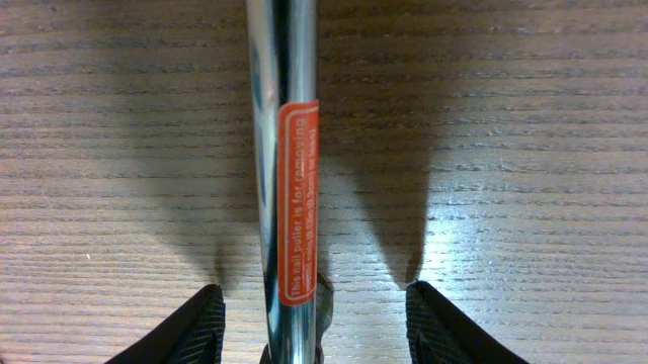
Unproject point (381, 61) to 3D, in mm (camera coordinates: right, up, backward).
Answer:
(11, 25, -67)

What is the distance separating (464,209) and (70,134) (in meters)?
0.099

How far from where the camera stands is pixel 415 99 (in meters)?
0.071

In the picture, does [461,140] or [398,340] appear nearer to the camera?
[461,140]

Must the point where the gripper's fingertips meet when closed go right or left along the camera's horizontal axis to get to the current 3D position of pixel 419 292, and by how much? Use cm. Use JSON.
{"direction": "right", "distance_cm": 2.5}

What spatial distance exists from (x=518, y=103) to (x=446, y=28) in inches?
0.92

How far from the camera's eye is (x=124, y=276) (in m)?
0.102

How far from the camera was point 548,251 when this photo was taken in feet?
0.300

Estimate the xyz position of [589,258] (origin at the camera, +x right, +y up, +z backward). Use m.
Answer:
(0.075, -0.021, -0.092)

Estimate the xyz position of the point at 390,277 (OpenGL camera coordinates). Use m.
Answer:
(0.019, -0.028, -0.099)

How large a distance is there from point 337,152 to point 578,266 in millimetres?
79

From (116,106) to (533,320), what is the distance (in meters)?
0.135

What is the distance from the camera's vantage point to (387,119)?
7.3 cm

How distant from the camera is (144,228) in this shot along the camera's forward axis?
0.300 feet

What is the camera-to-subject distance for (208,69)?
69 mm

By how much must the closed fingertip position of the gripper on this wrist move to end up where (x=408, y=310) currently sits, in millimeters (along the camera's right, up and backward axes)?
(25, -3, 2)

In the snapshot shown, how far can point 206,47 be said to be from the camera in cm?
6.6

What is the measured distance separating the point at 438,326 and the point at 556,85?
0.185 feet

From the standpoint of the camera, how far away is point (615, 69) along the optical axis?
0.066 meters

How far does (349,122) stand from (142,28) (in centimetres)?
4.6

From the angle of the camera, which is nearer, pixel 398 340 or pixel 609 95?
pixel 609 95

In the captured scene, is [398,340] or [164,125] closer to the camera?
[164,125]

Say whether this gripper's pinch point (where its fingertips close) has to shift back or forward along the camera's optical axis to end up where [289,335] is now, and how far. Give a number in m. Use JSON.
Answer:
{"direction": "back", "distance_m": 0.034}

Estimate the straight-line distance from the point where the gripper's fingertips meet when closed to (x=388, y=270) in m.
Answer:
0.021

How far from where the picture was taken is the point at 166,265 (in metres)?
0.099
